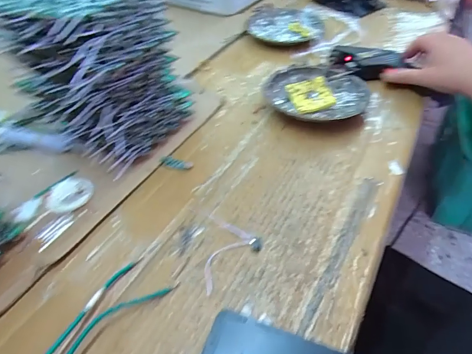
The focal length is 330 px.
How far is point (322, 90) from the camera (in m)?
0.468
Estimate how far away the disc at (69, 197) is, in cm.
34.5
